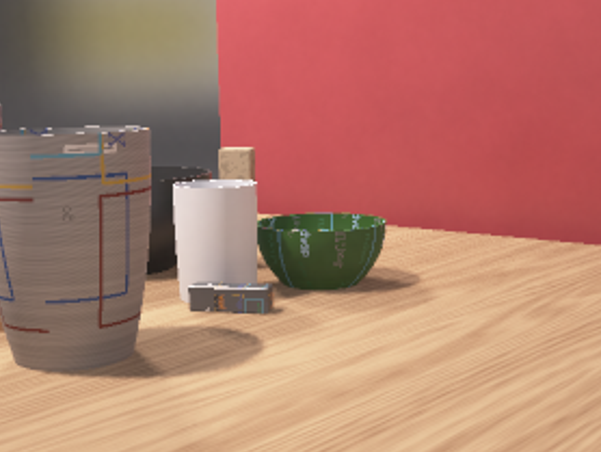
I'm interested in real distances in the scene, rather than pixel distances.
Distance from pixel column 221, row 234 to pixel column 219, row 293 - 4.0 centimetres
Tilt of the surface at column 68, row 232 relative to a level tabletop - 85°
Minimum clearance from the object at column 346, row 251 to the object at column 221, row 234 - 0.7 centimetres
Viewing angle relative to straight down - 82°
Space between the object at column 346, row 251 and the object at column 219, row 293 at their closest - 4.5 centimetres
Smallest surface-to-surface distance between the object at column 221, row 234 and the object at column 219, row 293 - 0.5 centimetres
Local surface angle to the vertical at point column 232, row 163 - 0°
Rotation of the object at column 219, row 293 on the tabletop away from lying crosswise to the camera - 14°
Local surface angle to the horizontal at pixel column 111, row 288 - 81°
